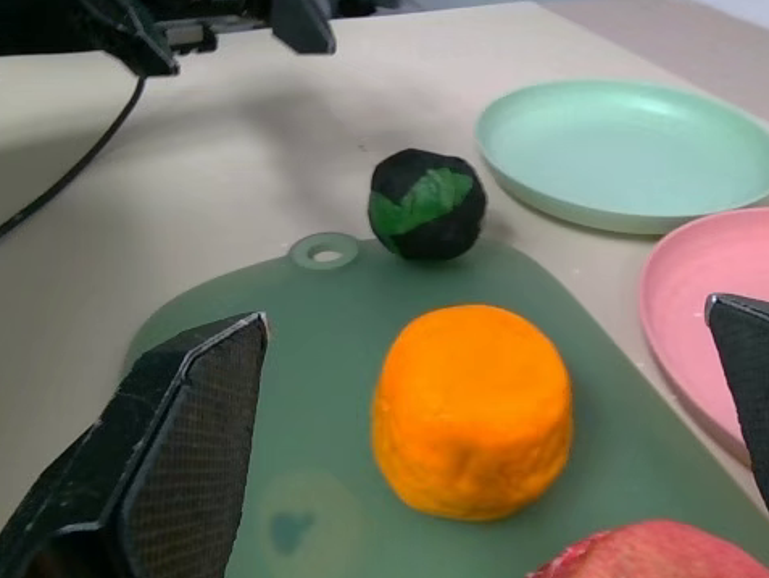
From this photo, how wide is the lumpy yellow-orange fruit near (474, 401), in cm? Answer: 6.7 cm
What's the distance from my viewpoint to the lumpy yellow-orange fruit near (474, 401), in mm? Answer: 203 mm
